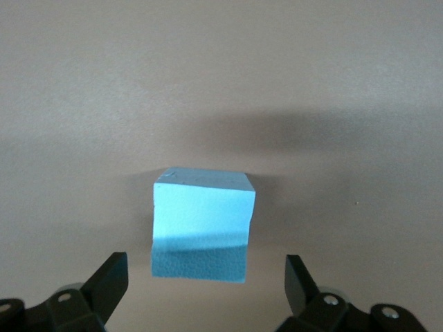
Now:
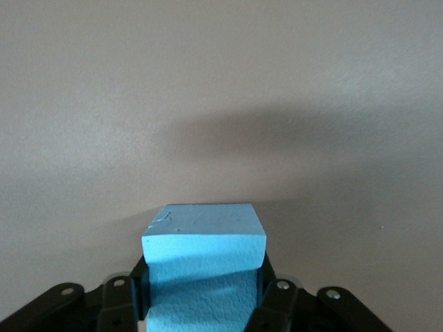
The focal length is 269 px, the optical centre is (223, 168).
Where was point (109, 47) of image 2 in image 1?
[141, 10]
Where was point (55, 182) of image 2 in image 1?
[79, 125]
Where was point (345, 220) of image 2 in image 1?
[327, 193]
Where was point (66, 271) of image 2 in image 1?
[79, 205]
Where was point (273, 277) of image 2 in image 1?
on the gripper
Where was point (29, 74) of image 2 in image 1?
[67, 25]
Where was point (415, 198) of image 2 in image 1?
[390, 182]
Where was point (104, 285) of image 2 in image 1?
on the gripper
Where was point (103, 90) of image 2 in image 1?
[131, 49]
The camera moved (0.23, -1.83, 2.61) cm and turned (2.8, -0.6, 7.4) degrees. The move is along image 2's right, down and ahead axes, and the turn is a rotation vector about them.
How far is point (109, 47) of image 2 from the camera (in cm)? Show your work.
In image 1: (141, 10)
Lens distortion: small
Without the rotation = (141, 10) rotated by (-2.8, 0.6, -7.4) degrees = (128, 39)
Disparity in x = 128 - 109 = 19 px
Pixels from centre = 128 - 223 = -95 px
Depth = (focal length * move right - pixels from centre * move ahead) / disparity = (269 * 0.23 - (-95) * 2.61) / 19 = (61.87 - (-247.95)) / 19 = 309.82 / 19 = 16.3 cm
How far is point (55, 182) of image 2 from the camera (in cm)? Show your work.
In image 1: (79, 125)
Lens distortion: small
Without the rotation = (79, 125) rotated by (-2.8, 0.6, -7.4) degrees = (80, 157)
Disparity in x = 80 - 55 = 25 px
Pixels from centre = 80 - 223 = -143 px
Depth = (focal length * move right - pixels from centre * move ahead) / disparity = (269 * 0.23 - (-143) * 2.61) / 25 = (61.87 - (-373.23)) / 25 = 435.1 / 25 = 17.4 cm
